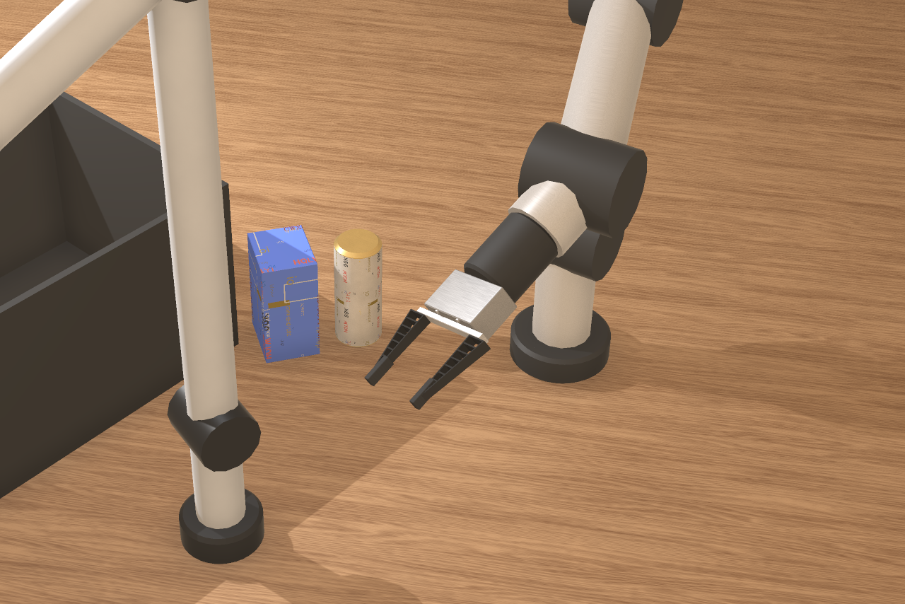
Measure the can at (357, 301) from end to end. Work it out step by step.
True span ≈ 13.9 cm
Edges: (357, 228), (357, 346)
Span in the image = 346 - 228 = 118 px
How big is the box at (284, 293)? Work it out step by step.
True span ≈ 14.7 cm
Edges: (281, 228), (288, 359)
Span in the image = √((288 - 281)² + (359 - 228)²) = 131 px
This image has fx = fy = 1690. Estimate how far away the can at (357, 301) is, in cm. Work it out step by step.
Distance = focal length × true span / span in the image = 1690 × 13.9 / 118 = 199.1 cm
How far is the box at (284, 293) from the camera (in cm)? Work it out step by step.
Distance = focal length × true span / span in the image = 1690 × 14.7 / 131 = 189.6 cm
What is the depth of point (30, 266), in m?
2.011
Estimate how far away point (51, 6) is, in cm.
251.2
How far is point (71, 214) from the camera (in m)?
2.015
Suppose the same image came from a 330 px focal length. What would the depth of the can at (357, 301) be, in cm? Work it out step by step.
Distance = focal length × true span / span in the image = 330 × 13.9 / 118 = 38.9 cm
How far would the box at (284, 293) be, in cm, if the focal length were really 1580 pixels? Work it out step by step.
Distance = focal length × true span / span in the image = 1580 × 14.7 / 131 = 177.3 cm
